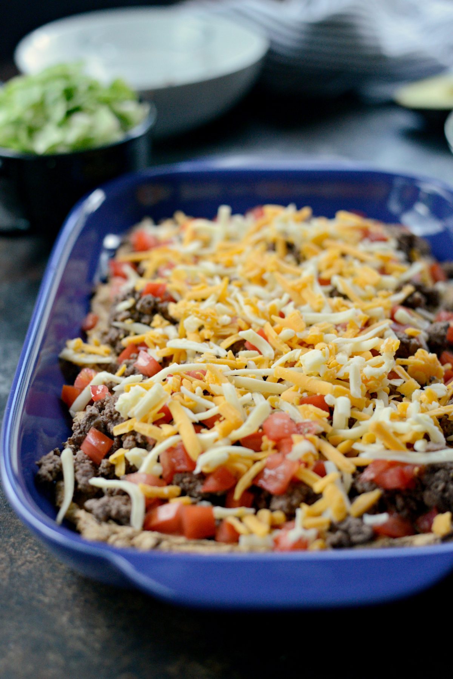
[INFO] camera-nearest of the white ceramic bowl located at <157, 58> and the diced tomato located at <390, 474>: The diced tomato.
[INFO] camera range to the surface at <398, 198>: 59.8cm.
[INFO] the surface at <194, 210> depth (from camera): 61.8cm.
[INFO] line length the diced tomato located at <390, 474> to the white ceramic bowl located at <157, 58>: 54.4cm.
[INFO] distance the surface at <194, 210> to the surface at <431, 195>: 15.4cm.
